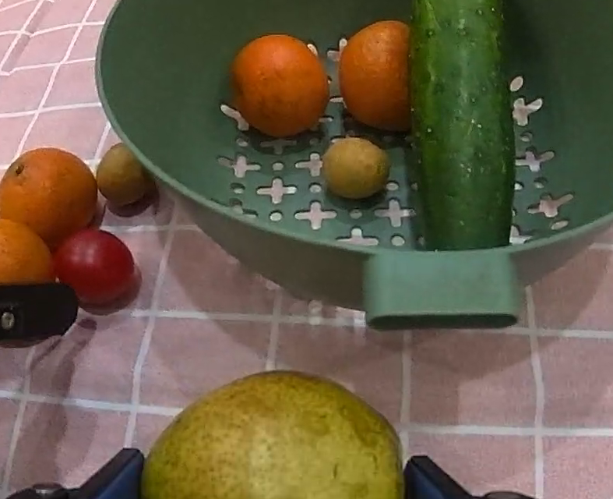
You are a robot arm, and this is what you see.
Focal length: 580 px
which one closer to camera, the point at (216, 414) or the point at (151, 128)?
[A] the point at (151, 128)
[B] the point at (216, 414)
[B]
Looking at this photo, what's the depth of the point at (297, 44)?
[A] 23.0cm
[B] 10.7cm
[A]
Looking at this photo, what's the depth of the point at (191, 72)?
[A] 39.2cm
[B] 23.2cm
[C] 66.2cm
[B]
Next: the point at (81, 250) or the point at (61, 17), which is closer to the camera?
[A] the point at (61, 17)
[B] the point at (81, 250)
[B]
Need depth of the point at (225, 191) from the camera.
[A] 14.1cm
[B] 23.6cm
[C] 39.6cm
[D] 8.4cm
[B]
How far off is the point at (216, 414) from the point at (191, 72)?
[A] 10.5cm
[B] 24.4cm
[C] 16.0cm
[C]
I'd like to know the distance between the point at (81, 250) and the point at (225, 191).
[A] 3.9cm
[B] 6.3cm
[B]
